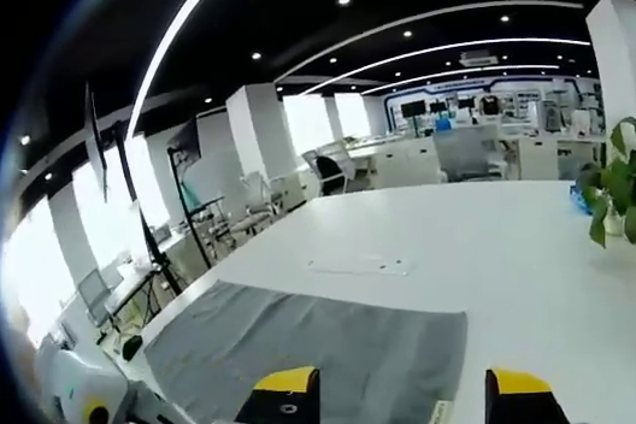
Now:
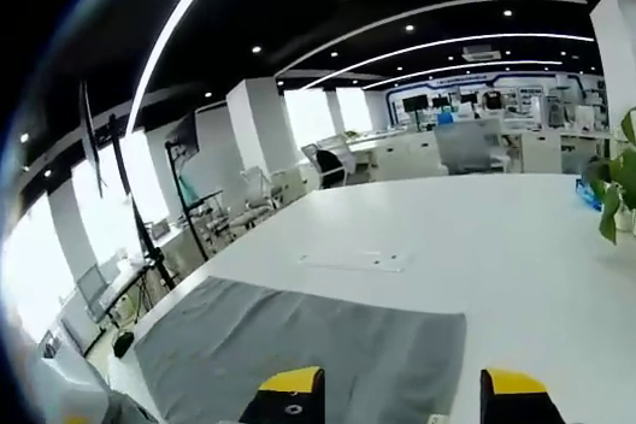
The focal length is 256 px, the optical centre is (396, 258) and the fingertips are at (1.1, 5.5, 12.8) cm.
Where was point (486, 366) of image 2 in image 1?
[490, 367]
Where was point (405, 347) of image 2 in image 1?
[411, 345]
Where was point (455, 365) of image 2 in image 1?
[458, 359]
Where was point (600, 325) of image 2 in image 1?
[590, 323]
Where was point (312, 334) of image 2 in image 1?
[326, 334]
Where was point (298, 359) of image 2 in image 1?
[312, 359]
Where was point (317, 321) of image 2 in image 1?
[330, 322]
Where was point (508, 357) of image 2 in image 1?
[509, 355]
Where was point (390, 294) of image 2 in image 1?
[397, 296]
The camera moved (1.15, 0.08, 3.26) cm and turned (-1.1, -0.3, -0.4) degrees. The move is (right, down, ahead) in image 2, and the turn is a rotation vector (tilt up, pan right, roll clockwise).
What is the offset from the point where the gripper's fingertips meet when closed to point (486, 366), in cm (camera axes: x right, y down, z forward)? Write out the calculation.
In image 1: (490, 367)
Lens distortion: too large to triangulate
Depth by eye ≈ 24.2 cm
Right of the camera ≈ 9.5 cm
Down from the camera ≈ 11.4 cm
From the fingertips = (right, down, depth) − fingertips = (9.5, 11.4, 24.2) − (1.1, 5.5, 12.8) = (8.4, 5.9, 11.4) cm
Would closing now pinch that exact spot? no
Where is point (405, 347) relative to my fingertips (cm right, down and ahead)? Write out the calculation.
In image 1: (411, 345)
Lens distortion: small
Without the rotation = (411, 345) rotated by (1.1, 0.3, 0.4) degrees = (412, 340)
Disparity in x = 412 − 405 = 7 px, too small to triangulate
Depth by eye ≈ 29.0 cm
Right of the camera ≈ 1.0 cm
Down from the camera ≈ 10.5 cm
From the fingertips = (right, down, depth) − fingertips = (1.0, 10.5, 29.0) − (1.1, 5.5, 12.8) = (-0.1, 5.0, 16.2) cm
Would closing now pinch that exact spot? no
